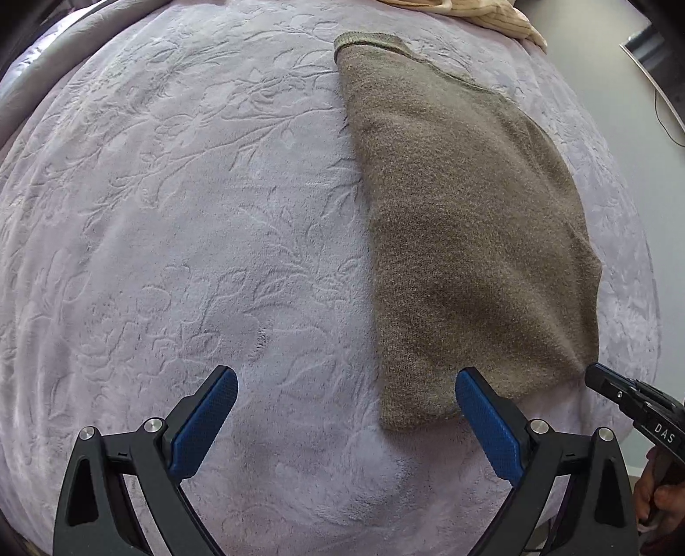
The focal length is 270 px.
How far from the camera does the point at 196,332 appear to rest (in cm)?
12.3

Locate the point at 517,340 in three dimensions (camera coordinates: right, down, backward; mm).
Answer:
(101, 35, -129)

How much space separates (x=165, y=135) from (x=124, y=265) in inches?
3.97

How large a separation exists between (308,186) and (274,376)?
0.110 m

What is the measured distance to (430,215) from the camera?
0.123m

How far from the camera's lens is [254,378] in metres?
0.123

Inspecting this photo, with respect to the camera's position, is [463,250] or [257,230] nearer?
[463,250]

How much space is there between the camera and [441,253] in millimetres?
122

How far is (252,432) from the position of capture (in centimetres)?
11.4

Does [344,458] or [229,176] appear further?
[229,176]

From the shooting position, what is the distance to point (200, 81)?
16.2 cm

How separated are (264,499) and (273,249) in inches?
5.44

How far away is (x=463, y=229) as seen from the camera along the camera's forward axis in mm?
126

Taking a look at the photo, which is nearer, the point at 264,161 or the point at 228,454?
the point at 228,454

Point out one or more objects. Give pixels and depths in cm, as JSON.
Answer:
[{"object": "taupe knit sweater", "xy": [465, 220], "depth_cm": 12.8}, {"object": "lilac blanket", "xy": [188, 211], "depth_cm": 13.9}]

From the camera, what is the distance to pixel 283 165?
158 millimetres

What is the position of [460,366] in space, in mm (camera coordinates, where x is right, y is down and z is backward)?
(60, 44, -122)

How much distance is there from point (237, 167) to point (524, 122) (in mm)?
253
